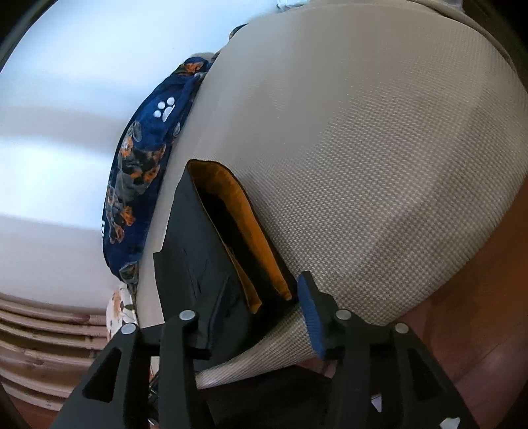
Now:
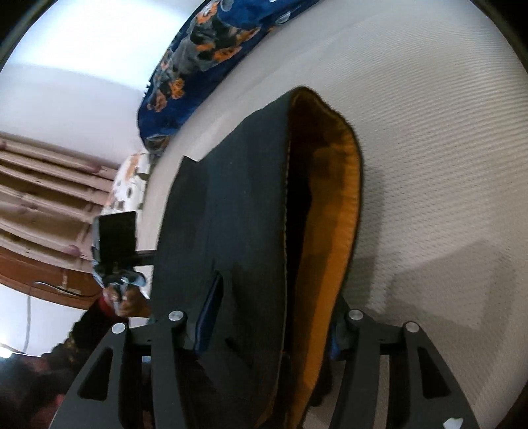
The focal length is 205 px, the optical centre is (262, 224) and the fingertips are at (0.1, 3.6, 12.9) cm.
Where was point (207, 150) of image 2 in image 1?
[165, 234]
